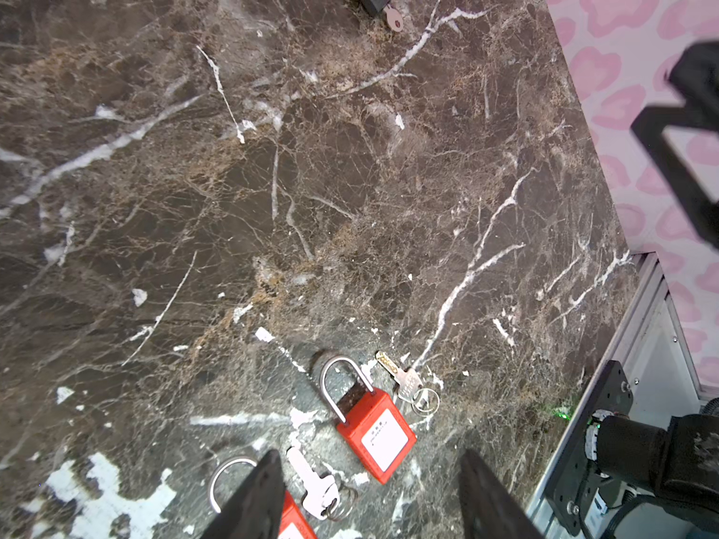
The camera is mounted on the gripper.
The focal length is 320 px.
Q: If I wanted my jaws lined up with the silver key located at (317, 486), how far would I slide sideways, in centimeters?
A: 3.2 cm left.
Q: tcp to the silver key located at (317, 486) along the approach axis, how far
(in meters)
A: 0.074 m.
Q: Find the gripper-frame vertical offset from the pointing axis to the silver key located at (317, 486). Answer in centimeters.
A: 12.1 cm down.
